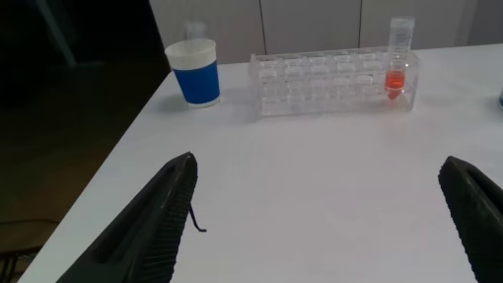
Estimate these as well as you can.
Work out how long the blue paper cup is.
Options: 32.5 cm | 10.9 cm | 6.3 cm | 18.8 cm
10.9 cm
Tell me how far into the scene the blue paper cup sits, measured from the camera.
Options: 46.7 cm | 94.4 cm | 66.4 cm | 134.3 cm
46.7 cm
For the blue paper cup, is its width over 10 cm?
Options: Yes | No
No
